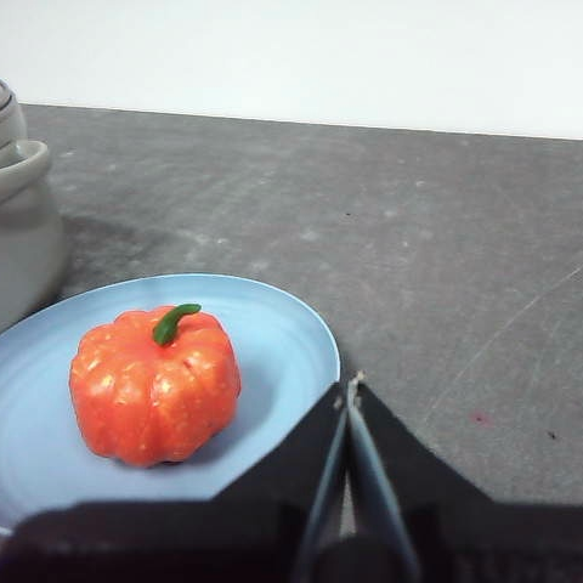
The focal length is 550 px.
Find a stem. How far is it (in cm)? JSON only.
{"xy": [164, 330], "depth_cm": 25.5}
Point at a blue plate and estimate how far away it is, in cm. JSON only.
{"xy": [24, 462], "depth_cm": 26.6}
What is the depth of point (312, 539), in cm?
7.9
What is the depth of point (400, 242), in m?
0.466
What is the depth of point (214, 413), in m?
0.255
